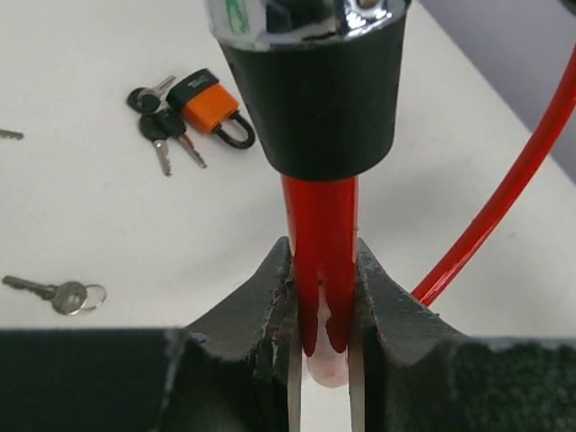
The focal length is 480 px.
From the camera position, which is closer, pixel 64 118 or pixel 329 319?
pixel 329 319

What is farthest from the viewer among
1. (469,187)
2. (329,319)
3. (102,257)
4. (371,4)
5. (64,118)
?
(469,187)

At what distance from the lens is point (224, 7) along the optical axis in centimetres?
6.2

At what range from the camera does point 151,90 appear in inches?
14.87

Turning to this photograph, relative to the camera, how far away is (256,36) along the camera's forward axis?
0.06 m

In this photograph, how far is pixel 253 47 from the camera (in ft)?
0.21

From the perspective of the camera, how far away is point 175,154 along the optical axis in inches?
14.37

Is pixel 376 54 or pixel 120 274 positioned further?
pixel 120 274

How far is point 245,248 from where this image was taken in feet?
1.15

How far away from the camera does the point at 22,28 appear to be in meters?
0.36

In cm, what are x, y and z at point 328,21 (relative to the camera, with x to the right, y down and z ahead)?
(0.5, -2.4, 5.9)

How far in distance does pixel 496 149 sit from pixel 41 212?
0.50m

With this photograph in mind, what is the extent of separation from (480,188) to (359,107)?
49.4 centimetres

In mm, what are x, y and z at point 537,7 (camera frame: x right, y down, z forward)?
(339, -283, 612)

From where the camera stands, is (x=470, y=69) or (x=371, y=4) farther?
(x=470, y=69)

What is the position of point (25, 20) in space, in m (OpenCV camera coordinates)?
(-0.196, -0.147, 0.366)

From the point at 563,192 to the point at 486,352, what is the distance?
0.66 meters

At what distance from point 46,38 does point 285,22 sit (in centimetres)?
37.1

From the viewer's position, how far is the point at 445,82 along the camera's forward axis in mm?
601

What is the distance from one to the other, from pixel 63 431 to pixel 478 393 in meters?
0.03

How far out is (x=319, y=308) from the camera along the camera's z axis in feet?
0.35

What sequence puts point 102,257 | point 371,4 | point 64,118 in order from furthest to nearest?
point 64,118
point 102,257
point 371,4

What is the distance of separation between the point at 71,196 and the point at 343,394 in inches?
8.62
